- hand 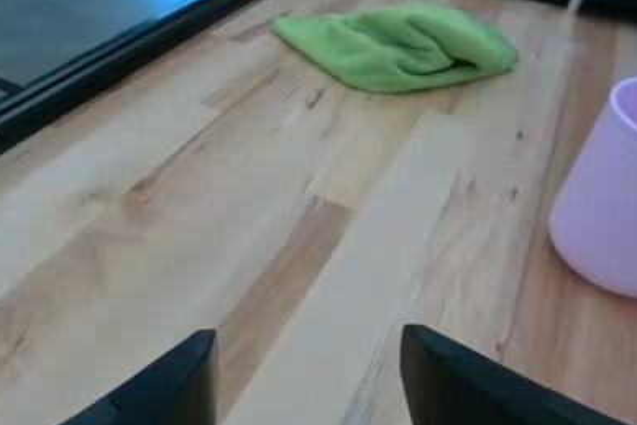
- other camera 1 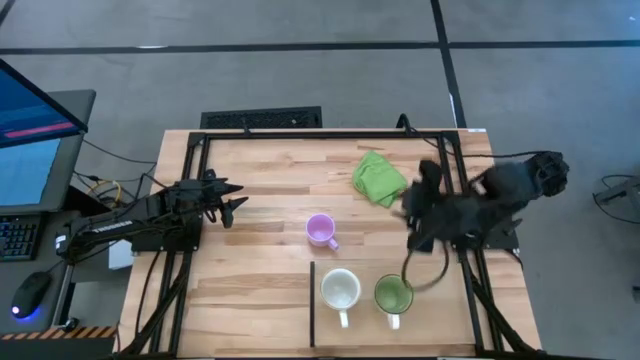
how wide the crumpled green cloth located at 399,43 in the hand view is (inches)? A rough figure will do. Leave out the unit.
3
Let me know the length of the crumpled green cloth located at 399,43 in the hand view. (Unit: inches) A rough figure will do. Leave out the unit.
7
